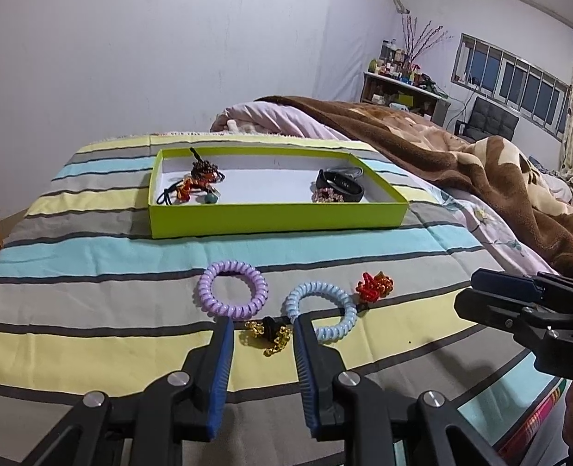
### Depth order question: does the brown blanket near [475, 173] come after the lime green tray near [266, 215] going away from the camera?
Yep

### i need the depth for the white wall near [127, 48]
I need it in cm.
90.9 centimeters

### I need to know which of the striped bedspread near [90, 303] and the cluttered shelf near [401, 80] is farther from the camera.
The cluttered shelf

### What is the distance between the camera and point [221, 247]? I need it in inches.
9.6 inches

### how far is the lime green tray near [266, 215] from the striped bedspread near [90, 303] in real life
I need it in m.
0.167 meters

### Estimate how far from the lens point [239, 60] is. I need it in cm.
135.3 centimeters

